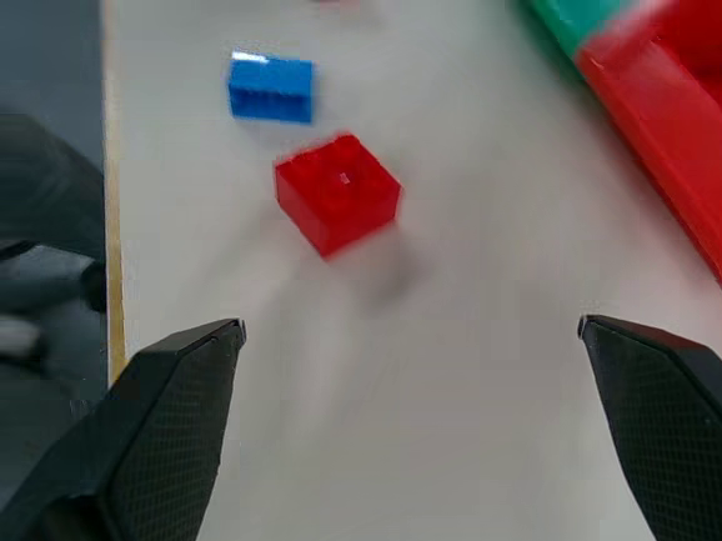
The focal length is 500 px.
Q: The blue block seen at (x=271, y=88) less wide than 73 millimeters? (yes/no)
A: yes
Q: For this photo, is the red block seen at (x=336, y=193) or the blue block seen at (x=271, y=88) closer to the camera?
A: the red block
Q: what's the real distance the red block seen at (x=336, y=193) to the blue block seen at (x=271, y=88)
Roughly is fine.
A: 6 centimeters
